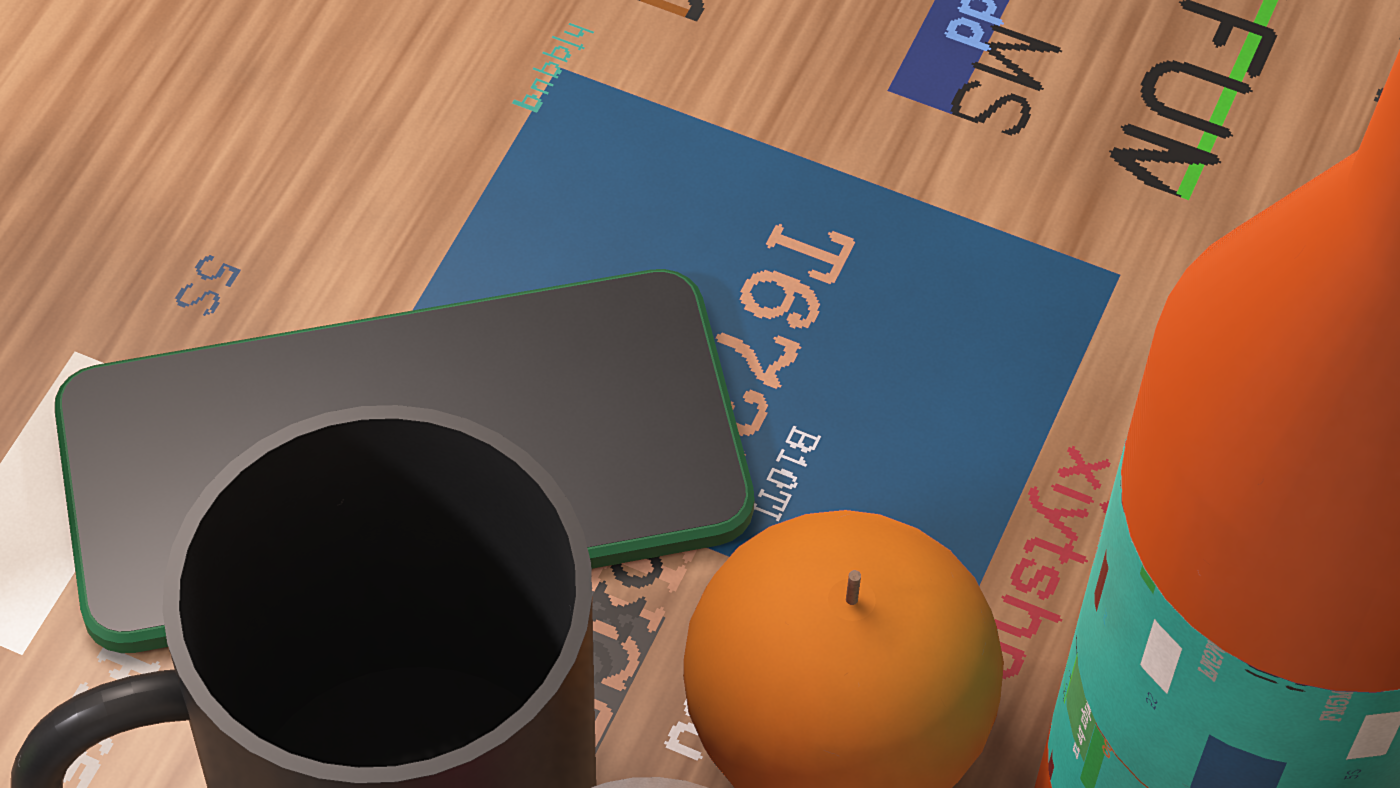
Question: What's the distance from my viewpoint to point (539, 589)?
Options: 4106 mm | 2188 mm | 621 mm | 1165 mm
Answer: 621 mm

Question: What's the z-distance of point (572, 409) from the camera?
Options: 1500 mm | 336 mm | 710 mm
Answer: 710 mm

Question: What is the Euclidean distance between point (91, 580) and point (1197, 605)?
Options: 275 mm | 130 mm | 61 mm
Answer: 275 mm

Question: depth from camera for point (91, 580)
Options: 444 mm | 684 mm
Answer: 684 mm

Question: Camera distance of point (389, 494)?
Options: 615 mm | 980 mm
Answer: 615 mm

